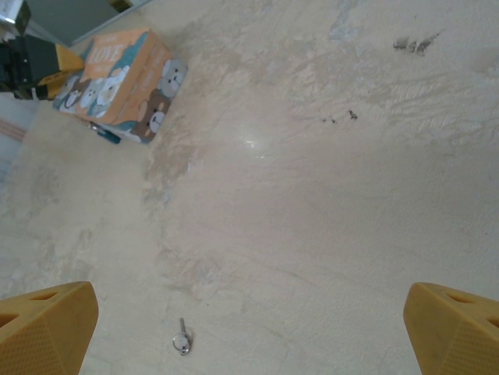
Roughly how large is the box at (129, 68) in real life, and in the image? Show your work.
Real size ≈ 13.1 cm
Edge pixels: (101, 124), (150, 29)
Size in pixels = sqrt((150 - 101)^2 + (124 - 29)^2) = 107 px
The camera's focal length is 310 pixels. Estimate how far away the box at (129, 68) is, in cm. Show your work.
Depth = focal length * real size / size in pixels = 310 * 13.1 / 107 = 38.0 cm
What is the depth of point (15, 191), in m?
0.612
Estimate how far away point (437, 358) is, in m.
0.079
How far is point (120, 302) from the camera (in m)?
0.329
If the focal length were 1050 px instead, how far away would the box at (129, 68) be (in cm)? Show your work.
Depth = focal length * real size / size in pixels = 1050 * 13.1 / 107 = 128.6 cm
